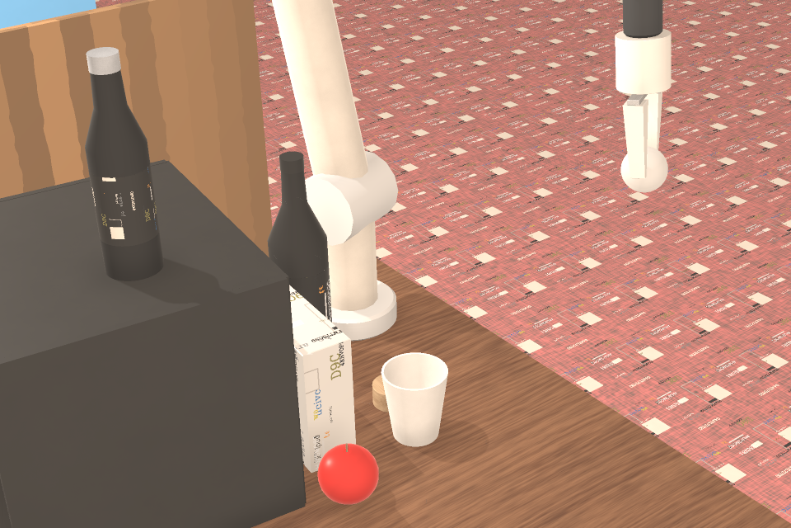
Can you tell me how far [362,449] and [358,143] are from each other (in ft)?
1.403

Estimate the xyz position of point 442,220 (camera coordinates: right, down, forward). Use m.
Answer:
(0.134, -0.123, 3.340)

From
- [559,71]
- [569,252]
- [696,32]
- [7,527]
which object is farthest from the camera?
[696,32]

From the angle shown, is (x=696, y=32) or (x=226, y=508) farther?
(x=696, y=32)

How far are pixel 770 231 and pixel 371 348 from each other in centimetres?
195.1

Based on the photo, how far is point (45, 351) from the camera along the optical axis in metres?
1.084

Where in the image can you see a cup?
(414, 405)

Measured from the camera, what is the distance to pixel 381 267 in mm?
1812

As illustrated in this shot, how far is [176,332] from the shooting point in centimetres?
114.8

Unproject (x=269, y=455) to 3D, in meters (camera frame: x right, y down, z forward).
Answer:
(-0.137, 0.207, 1.274)

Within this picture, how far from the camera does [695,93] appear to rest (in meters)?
4.154

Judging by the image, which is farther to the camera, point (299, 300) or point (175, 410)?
point (299, 300)

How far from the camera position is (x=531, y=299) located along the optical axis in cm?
295.1

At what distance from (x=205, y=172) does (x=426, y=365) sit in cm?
72.2

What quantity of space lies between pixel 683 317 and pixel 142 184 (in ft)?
6.437

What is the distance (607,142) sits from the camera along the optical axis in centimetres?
379.7

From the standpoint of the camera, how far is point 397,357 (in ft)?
4.694

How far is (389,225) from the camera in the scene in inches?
130.74
